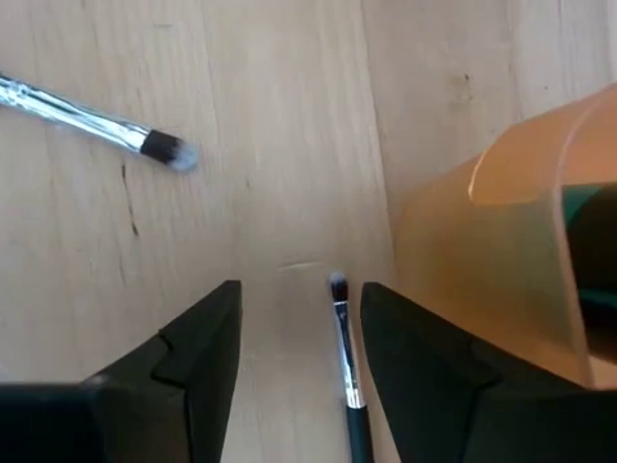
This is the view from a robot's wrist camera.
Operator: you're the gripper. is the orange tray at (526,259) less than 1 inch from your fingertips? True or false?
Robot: false
